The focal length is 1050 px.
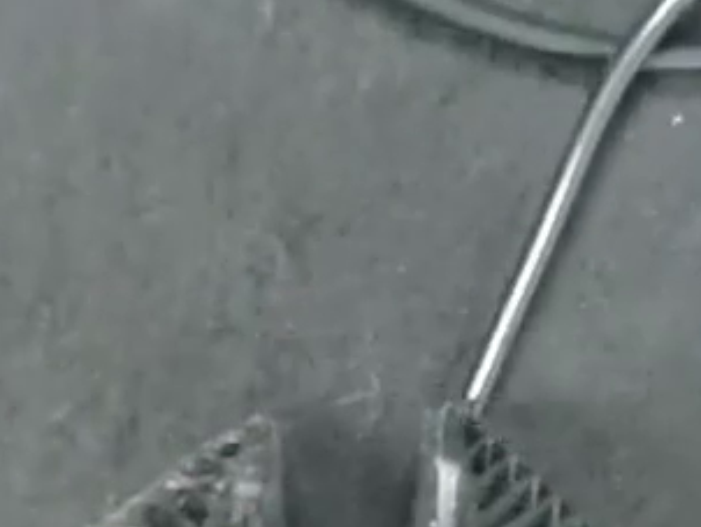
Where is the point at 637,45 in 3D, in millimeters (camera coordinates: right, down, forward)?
(35, -26, 128)

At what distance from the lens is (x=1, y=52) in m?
0.121

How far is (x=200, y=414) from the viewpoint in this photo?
0.414 feet

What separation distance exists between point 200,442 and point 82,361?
0.017 metres

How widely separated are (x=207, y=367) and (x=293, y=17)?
0.139 ft

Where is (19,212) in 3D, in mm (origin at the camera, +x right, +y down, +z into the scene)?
(-38, -6, 122)

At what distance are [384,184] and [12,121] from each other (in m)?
0.043

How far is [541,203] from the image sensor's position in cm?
13.0

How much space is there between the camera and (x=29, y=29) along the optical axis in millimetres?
121

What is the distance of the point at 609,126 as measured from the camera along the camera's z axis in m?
0.131

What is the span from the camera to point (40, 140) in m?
0.122

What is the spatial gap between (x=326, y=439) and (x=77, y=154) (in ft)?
0.146

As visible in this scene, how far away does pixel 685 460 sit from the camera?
0.134 meters

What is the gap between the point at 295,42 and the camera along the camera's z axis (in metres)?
0.124

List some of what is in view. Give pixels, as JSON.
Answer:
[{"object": "thin black cable", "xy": [565, 219]}]
